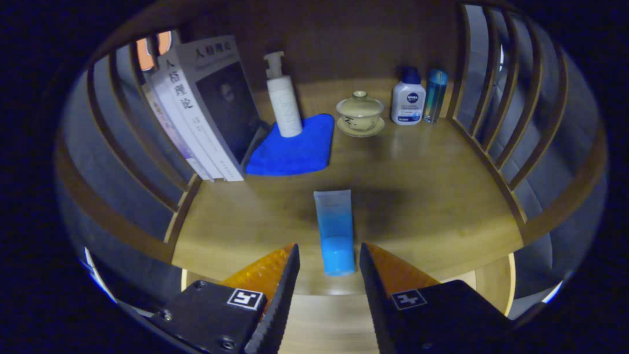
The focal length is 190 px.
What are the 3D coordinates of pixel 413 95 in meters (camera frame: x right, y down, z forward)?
(0.165, -0.161, 0.257)

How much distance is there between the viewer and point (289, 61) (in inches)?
10.25

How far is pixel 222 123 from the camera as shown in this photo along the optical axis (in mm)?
238

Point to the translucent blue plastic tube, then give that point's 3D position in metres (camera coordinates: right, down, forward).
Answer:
[334,231], at (0.019, 0.062, 0.178)

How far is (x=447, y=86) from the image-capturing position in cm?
25.8

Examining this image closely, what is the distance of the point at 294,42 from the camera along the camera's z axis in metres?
0.227

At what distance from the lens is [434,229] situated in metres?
0.174

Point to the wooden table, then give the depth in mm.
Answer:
(421, 193), 212 mm

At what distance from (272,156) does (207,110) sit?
12.9 centimetres

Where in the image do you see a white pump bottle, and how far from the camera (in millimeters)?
(283,100), 283 millimeters

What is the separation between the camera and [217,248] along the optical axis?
0.674 feet

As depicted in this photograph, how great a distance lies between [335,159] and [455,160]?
0.647 feet

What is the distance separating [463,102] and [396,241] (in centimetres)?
33.0

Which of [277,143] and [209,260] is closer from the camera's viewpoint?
[209,260]

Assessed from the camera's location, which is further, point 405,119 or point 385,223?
point 405,119

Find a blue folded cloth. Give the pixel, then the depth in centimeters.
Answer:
(294, 149), 28.6 centimeters

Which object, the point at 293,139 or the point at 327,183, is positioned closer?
the point at 327,183

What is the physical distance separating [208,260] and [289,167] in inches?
7.64

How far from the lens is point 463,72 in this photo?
0.203 meters

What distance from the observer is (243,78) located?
27.7 centimetres

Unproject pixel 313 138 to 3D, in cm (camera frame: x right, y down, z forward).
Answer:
(-0.2, -7.3, 30.1)
